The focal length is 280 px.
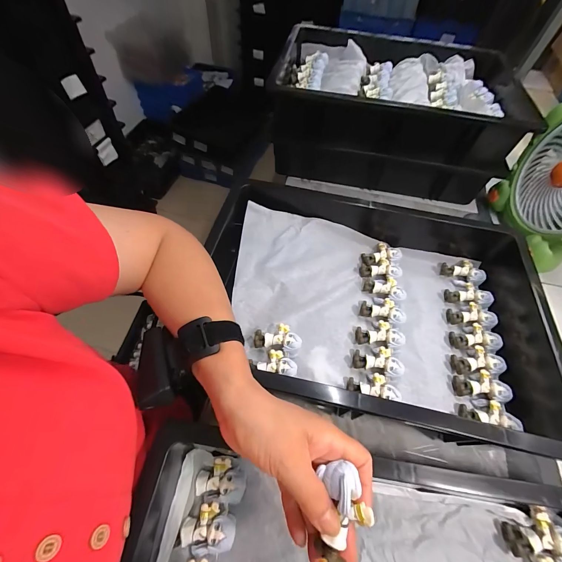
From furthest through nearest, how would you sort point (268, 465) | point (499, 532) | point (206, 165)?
point (206, 165) > point (499, 532) > point (268, 465)

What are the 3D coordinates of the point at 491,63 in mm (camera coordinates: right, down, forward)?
(422, -435, 567)

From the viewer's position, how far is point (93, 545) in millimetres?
173

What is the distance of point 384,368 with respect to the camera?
0.36 metres

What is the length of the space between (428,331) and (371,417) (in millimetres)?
153

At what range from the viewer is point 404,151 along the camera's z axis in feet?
1.67

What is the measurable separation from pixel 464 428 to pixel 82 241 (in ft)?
1.23

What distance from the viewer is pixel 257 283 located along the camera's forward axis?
384 mm

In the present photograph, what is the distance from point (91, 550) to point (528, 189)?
71.8 centimetres

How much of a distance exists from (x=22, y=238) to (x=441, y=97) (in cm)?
69.7

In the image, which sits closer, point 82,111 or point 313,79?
point 313,79

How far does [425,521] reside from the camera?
0.30 m

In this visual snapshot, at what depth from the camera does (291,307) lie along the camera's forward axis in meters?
0.41

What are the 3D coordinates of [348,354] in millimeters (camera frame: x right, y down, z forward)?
(93, 100, 389)

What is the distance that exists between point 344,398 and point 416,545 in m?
0.17

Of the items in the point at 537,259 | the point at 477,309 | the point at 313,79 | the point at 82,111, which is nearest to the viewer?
the point at 477,309

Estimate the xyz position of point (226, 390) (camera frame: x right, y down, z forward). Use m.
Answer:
(-0.041, 0.082, 0.213)

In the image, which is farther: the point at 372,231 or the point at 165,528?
the point at 372,231

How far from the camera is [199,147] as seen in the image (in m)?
2.59

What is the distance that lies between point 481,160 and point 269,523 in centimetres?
61.2

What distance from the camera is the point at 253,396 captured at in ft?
0.69

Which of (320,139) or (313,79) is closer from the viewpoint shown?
(320,139)

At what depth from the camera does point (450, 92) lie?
553 mm
